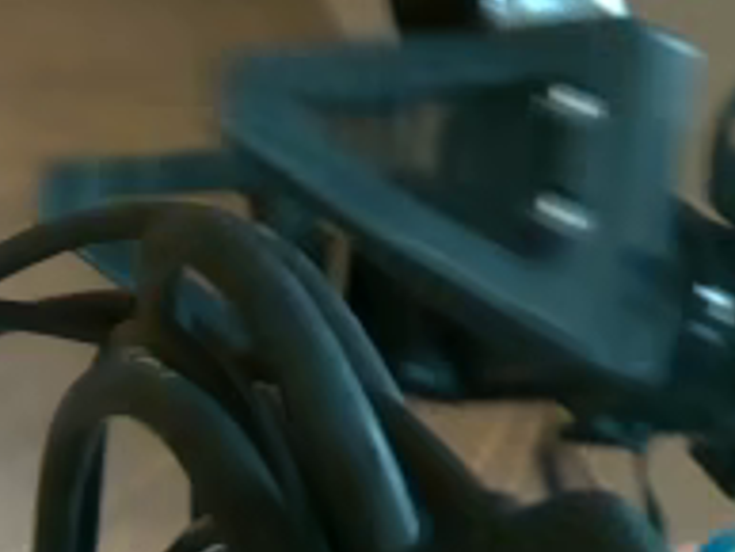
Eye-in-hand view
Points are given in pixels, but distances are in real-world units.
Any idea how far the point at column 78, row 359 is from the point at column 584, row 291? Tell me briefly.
It comes to 306 mm.

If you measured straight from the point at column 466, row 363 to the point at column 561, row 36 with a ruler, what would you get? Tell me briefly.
~80 mm

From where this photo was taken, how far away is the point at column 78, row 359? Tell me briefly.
Depth: 481 mm.

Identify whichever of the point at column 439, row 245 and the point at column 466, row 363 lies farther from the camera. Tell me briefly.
The point at column 466, row 363 is deeper.

